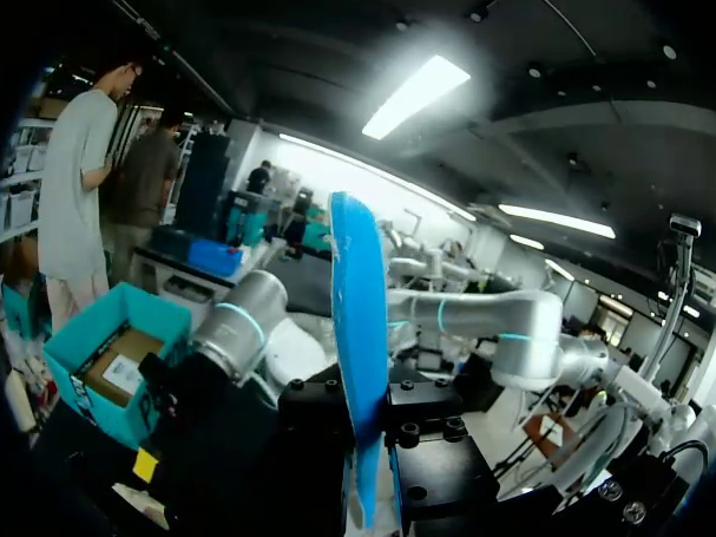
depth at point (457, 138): 294.3 cm
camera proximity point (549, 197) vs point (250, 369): point (250, 369)
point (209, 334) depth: 32.6 cm
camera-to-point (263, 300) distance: 42.2 cm
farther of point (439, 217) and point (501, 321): point (439, 217)
